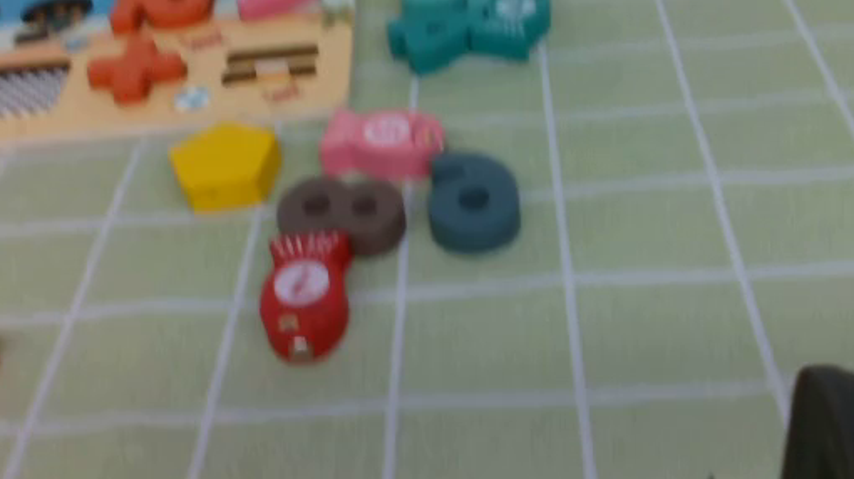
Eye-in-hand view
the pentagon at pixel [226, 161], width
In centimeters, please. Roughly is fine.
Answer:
Roughly 3 cm
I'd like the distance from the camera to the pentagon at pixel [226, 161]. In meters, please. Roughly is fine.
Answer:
Roughly 0.32 m
